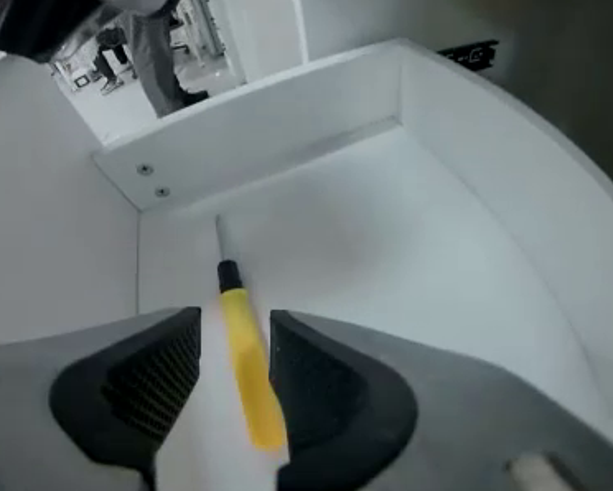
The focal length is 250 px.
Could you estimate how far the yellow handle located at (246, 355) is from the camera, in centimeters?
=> roughly 14.9 centimetres
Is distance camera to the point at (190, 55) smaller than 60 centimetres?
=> no
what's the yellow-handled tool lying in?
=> a white drawer or tray
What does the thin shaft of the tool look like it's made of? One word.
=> Metal
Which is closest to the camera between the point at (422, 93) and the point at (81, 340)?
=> the point at (81, 340)
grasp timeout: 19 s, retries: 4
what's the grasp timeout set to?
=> The grasp timeout is set to 19 s.
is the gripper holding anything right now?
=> no, jaws look open
